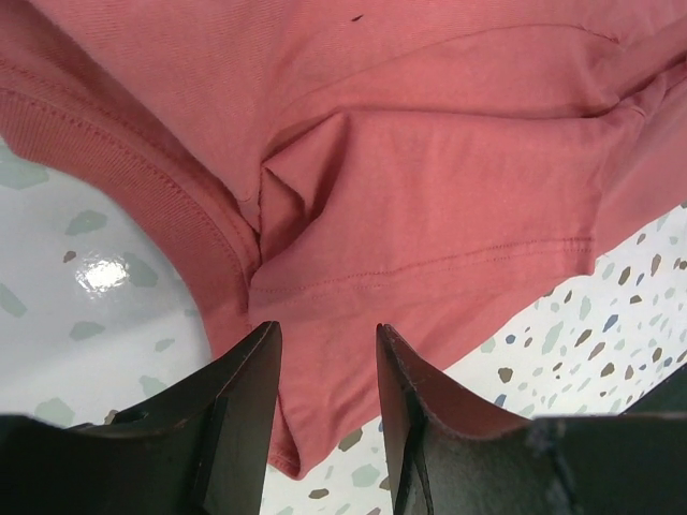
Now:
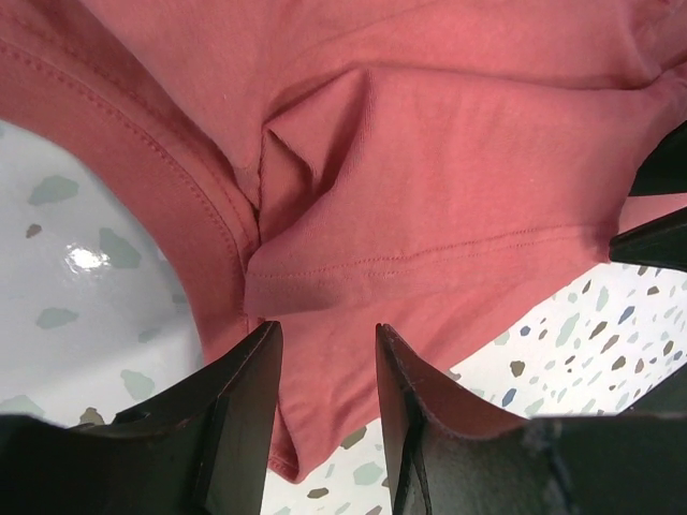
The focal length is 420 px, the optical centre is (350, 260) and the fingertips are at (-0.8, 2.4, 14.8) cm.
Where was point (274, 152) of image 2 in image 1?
[271, 186]
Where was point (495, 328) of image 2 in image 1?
[479, 336]
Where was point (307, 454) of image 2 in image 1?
[308, 453]
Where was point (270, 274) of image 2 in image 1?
[270, 289]
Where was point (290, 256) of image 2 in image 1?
[287, 273]
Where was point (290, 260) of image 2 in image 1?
[287, 276]
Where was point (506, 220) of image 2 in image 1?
[482, 237]
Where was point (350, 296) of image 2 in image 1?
[341, 307]
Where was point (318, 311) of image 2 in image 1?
[314, 321]
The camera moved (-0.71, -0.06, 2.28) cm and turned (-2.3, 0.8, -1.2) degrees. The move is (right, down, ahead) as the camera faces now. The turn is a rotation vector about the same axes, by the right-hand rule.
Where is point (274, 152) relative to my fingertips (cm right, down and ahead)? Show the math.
Match in image 1: (271, 186)
Lens distortion: small
Without the rotation = (271, 186) rotated by (2.3, -0.8, 1.2) degrees = (266, 167)
Parallax in y = 167 - 152 = 15 px
Pixels from centre = 167 - 260 = -93 px
Depth = (focal length * move down - pixels from centre * move ahead) / parallax = (420 * (-0.06) - (-93) * 2.28) / 15 = (-25.2 - (-212.04)) / 15 = 186.84 / 15 = 12.5 cm
Right of the camera = (x - centre x) * depth / focal length = (274 - 350) * 12.5 / 420 = -2.3 cm
Down from the camera = (y - centre y) * depth / focal length = (152 - 260) * 12.5 / 420 = -3.2 cm
From the fingertips = (right, down, depth) - fingertips = (-2.3, -3.2, 12.5) - (-0.8, 2.4, 14.8) = (-1.5, -5.6, -2.3) cm
Between the fingers? no
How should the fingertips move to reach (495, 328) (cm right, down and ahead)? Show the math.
Match in image 1: (479, 336)
Lens distortion: small
Without the rotation = (479, 336) rotated by (2.3, -0.8, 1.2) degrees = (470, 321)
Parallax in x = 470 - 495 = -25 px
Pixels from centre = 470 - 350 = 120 px
Depth = (focal length * move right - pixels from centre * move ahead) / parallax = (420 * (-0.71) - 120 * 2.28) / (-25) = (-298.2 - 273.6) / (-25) = -571.8 / (-25) = 22.9 cm
Right of the camera = (x - centre x) * depth / focal length = (495 - 350) * 22.9 / 420 = 7.9 cm
Down from the camera = (y - centre y) * depth / focal length = (328 - 260) * 22.9 / 420 = 3.7 cm
From the fingertips = (right, down, depth) - fingertips = (7.9, 3.7, 22.9) - (-0.8, 2.4, 14.8) = (8.7, 1.3, 8.1) cm
Between the fingers? no
